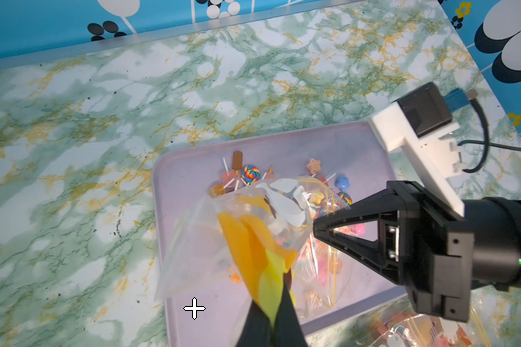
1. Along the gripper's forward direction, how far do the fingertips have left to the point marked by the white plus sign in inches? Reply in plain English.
3.7 inches.
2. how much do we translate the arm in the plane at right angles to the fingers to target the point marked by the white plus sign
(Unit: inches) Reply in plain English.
That's 3.8 inches to the left and 7.3 inches down.
